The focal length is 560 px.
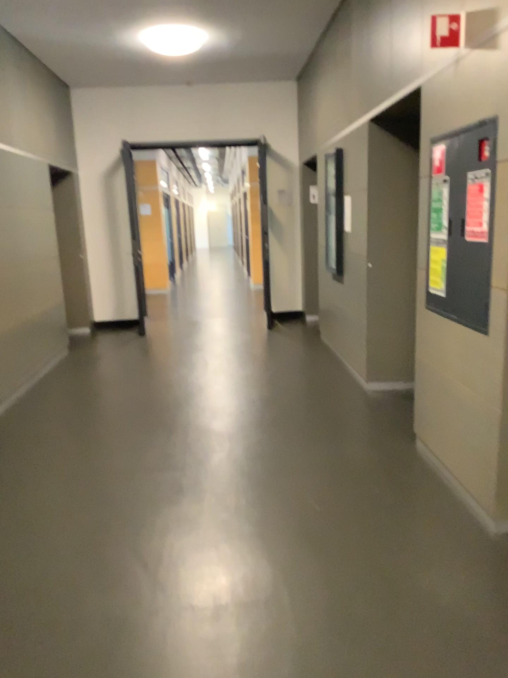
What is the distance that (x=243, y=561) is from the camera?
2367 mm

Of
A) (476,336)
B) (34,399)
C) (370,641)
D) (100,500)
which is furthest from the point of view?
(34,399)

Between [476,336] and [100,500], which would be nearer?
[476,336]

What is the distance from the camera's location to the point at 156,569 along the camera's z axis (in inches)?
92.0

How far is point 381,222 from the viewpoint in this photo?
168 inches

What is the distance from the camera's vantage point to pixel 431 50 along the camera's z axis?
2.76 metres

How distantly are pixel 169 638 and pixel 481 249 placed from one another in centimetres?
198

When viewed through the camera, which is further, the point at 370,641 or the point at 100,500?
the point at 100,500

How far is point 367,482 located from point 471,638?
1155 mm

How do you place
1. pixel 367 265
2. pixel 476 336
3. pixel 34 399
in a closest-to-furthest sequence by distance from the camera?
1. pixel 476 336
2. pixel 367 265
3. pixel 34 399

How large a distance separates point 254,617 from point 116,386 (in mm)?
3216

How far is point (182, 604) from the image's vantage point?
2127mm

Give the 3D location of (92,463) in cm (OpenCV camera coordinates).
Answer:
(-99, 77, 339)

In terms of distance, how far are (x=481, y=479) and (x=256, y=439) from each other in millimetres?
1526

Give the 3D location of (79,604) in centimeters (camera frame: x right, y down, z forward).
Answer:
(-68, 103, 215)

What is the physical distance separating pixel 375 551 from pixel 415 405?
48.8 inches

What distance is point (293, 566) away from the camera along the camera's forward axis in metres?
2.31

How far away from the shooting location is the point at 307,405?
14.1 feet

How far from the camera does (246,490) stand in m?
2.98

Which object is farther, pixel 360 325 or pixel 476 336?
pixel 360 325

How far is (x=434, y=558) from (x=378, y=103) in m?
2.78

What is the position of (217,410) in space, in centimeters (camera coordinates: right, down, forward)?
(-29, 56, 427)

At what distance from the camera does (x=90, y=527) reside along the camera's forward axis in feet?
8.79
